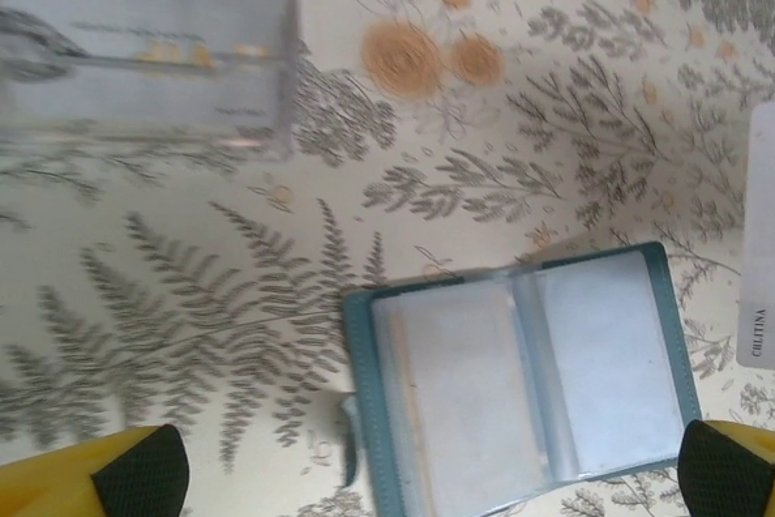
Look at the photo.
### After going 8 centimeters forward, am I still short of the holder at (522, 393)?
yes

### What's the horizontal offset of the holder at (522, 393) from the tool tip in this view in centimetres?
right by 4.2 centimeters

